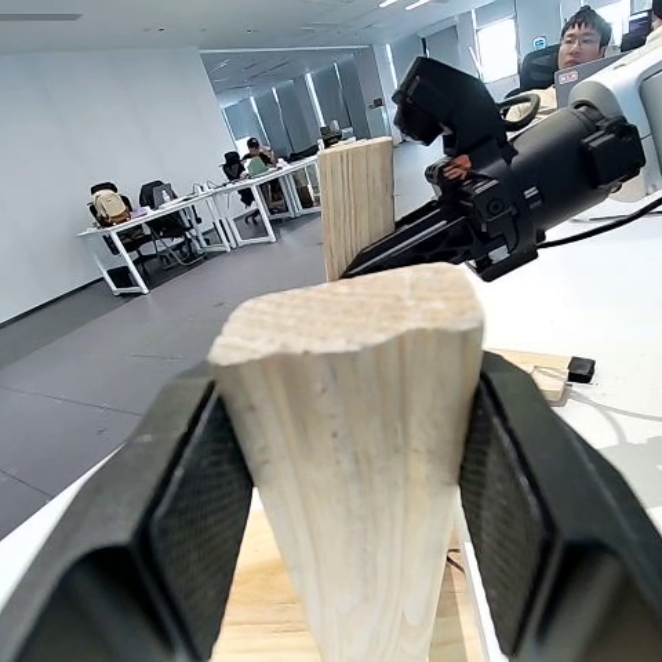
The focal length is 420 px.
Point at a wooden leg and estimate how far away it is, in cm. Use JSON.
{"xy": [355, 168], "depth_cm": 19.8}
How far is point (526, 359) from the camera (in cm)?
40.6
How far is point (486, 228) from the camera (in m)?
0.188
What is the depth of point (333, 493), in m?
0.082
